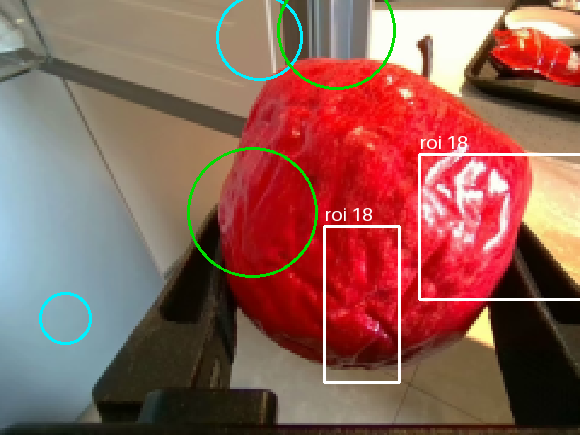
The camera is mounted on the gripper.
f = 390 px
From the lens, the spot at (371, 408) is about 94.5 cm away.
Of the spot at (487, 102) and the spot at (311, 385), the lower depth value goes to the spot at (487, 102).
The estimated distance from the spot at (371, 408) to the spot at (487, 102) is 82.7 cm.
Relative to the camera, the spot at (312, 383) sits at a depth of 100.2 cm.
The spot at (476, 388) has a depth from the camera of 95.5 cm.
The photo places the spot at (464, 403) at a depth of 93.1 cm.
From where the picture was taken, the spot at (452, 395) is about 94.8 cm away.
